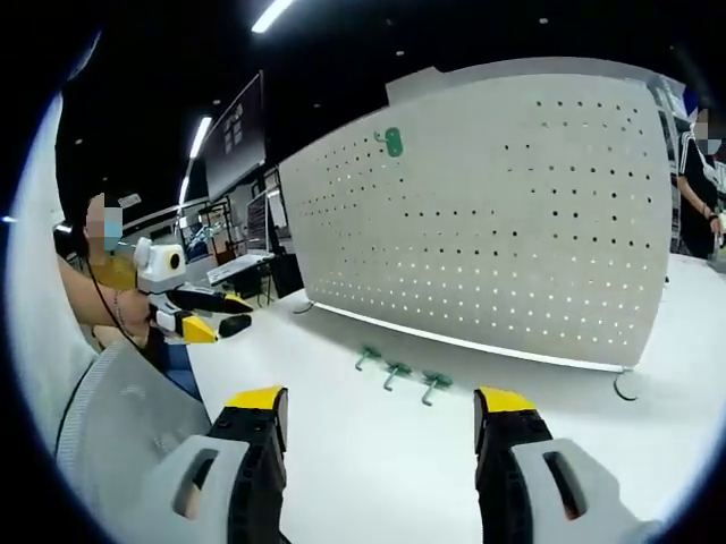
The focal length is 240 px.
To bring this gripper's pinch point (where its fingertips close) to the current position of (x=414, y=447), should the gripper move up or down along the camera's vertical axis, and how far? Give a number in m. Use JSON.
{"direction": "down", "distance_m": 0.121}

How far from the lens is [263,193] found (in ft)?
2.620

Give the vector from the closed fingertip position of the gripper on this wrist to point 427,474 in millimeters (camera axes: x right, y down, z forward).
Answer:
(36, 131, 41)

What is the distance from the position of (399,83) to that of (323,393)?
3308mm

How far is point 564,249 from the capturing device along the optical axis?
0.702 ft

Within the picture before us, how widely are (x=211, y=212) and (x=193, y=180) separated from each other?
2.862 ft

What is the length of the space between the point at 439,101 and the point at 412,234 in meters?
0.197

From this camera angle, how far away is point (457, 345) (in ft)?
1.179

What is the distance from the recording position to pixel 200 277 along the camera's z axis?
133.86 inches

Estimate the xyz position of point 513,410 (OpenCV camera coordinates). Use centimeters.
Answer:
(5.3, 5.1, 7.2)

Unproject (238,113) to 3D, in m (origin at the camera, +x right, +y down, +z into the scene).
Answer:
(-0.500, -0.598, 0.605)

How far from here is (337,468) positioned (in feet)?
0.617

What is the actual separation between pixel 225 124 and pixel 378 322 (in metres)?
0.962

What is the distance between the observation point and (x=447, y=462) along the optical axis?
6.96 inches

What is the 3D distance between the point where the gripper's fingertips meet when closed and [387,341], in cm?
28.6

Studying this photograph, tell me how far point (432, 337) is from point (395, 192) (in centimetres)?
24.2

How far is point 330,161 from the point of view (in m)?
0.396

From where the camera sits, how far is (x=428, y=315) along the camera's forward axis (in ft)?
1.250

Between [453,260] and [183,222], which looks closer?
[453,260]

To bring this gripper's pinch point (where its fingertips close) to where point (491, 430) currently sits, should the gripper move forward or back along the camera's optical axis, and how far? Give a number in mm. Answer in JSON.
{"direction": "back", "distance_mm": 64}

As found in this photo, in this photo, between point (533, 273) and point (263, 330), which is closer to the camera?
point (533, 273)

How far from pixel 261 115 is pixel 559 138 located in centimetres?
75.9

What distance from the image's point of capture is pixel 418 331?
412mm

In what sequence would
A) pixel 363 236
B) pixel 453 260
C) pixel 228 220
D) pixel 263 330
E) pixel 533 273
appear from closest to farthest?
1. pixel 533 273
2. pixel 453 260
3. pixel 363 236
4. pixel 263 330
5. pixel 228 220

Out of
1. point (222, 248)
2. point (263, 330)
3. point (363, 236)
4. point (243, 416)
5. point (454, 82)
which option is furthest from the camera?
point (222, 248)

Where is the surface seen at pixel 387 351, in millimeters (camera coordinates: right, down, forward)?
(17, 119, 380)
